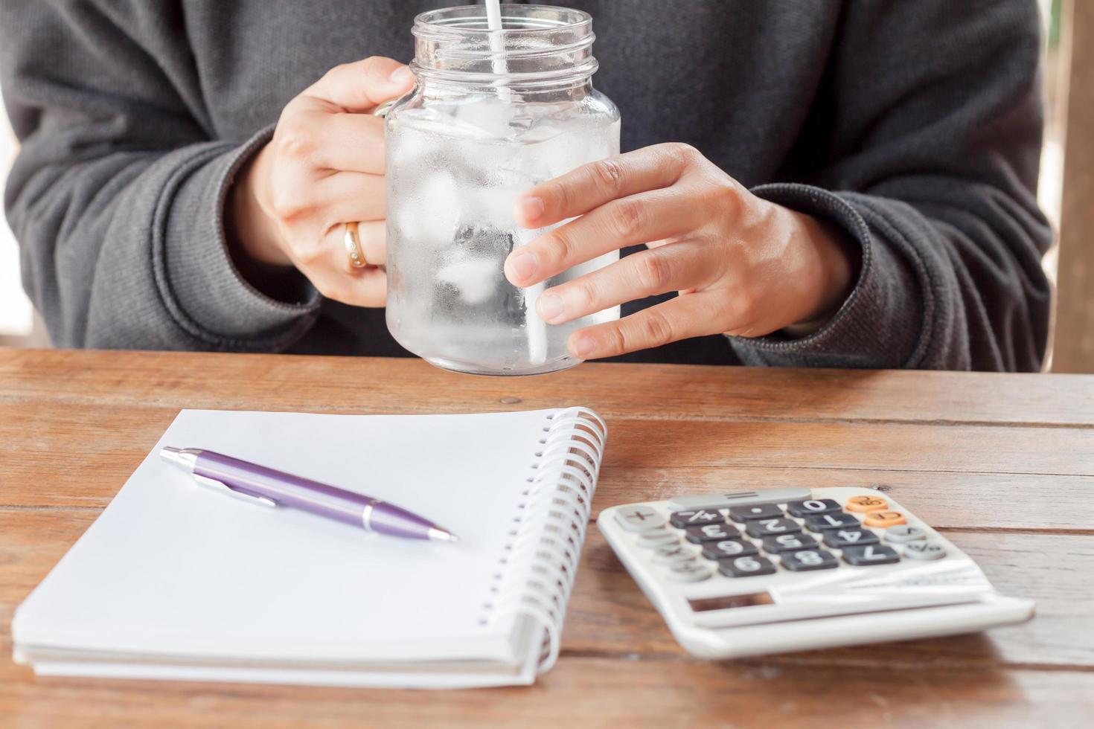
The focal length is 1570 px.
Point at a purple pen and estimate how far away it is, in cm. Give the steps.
Pixel: (302, 494)
Edges: (160, 453), (455, 538)
Size in pixels = √((455 - 160)² + (538 - 453)²) = 307 px
Real size ≈ 12.3 cm
Depth = focal length × real size / size in pixels = 1570 × 12.3 / 307 = 62.9 cm
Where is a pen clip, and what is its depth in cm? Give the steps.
Pixel: (232, 491)
Edges: (193, 477), (276, 505)
Size in pixels = √((276 - 193)² + (505 - 477)²) = 88 px
Real size ≈ 3.6 cm
Depth = focal length × real size / size in pixels = 1570 × 3.6 / 88 = 64.2 cm
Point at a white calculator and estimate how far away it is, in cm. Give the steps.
Pixel: (800, 570)
Edges: (616, 553), (1033, 605)
Size in pixels = √((1033 - 616)² + (605 - 553)²) = 420 px
Real size ≈ 15.3 cm
Depth = focal length × real size / size in pixels = 1570 × 15.3 / 420 = 57.2 cm
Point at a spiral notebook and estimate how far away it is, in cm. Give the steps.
Pixel: (323, 570)
Edges: (16, 613), (586, 517)
Size in pixels = √((586 - 16)² + (613 - 517)²) = 578 px
Real size ≈ 21.4 cm
Depth = focal length × real size / size in pixels = 1570 × 21.4 / 578 = 58.1 cm
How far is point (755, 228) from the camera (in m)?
0.762
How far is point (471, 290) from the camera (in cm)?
69.7
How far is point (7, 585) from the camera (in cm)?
59.7
